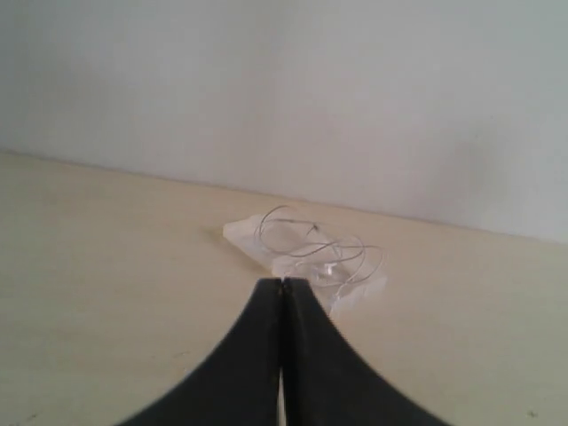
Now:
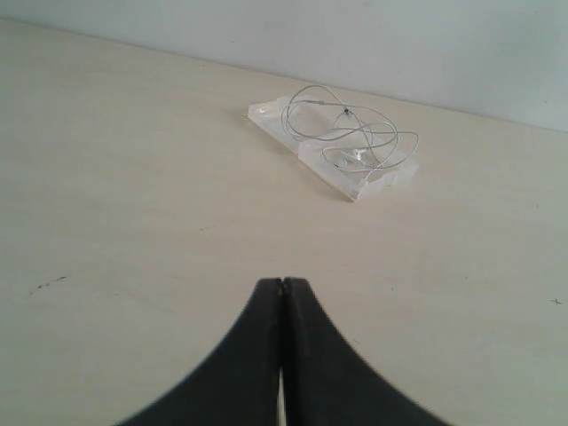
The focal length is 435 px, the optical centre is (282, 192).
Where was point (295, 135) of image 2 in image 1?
[268, 252]
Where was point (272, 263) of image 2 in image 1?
hidden
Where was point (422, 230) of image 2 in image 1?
[395, 344]
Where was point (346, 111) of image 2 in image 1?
[315, 227]
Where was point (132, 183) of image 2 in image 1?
[107, 309]
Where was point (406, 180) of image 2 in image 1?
[376, 293]
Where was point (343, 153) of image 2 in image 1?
[315, 268]
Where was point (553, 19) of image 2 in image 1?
[491, 143]
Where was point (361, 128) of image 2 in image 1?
[330, 243]
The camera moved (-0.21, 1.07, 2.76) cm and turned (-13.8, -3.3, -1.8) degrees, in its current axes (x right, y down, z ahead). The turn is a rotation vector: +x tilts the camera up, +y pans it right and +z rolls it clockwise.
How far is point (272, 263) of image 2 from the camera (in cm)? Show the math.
Same point in image 1: hidden, so can't triangulate
Depth ≈ 35.9 cm
